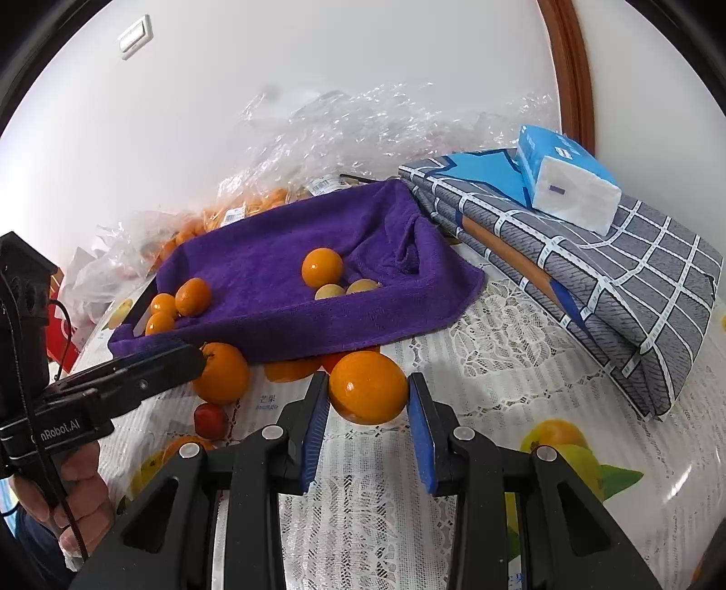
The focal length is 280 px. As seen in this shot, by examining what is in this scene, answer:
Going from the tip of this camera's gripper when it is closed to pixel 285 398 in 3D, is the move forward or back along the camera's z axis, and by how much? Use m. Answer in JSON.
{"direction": "forward", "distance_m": 0.034}

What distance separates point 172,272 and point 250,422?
0.27 m

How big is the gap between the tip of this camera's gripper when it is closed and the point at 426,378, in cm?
3.9

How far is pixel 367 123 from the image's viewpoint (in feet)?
1.23

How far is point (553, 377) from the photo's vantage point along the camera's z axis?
0.424 ft

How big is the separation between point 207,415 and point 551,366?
207 mm

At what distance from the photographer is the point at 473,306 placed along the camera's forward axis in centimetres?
18.3

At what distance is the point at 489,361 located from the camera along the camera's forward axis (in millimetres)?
149

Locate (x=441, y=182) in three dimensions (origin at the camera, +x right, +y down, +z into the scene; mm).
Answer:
(66, -114, 229)

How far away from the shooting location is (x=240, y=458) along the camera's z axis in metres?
0.06

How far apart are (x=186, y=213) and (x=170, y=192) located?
0.09 meters

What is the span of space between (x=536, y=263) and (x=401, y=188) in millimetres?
177

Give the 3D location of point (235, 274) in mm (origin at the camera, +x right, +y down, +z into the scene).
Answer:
(-149, -38, 288)

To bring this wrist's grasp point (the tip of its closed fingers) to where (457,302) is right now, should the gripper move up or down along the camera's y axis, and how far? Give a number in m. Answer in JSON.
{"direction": "up", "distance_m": 0.040}

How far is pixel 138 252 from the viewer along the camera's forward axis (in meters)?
0.33

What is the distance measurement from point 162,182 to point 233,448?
60.8 cm

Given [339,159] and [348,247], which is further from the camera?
[339,159]

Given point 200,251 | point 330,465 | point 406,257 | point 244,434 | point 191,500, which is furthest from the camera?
point 200,251

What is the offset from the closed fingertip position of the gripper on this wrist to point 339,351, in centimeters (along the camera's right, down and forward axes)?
(-2.0, -0.9, 4.8)

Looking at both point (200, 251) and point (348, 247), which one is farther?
point (200, 251)

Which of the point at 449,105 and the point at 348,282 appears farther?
the point at 449,105

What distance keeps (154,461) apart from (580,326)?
0.30 meters

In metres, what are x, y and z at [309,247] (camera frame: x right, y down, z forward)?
(-0.062, -0.064, 0.285)

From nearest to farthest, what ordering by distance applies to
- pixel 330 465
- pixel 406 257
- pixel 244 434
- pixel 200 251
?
pixel 330 465, pixel 244 434, pixel 406 257, pixel 200 251

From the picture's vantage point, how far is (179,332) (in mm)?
176

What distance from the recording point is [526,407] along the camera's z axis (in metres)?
0.12

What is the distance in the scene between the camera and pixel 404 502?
0.341 feet
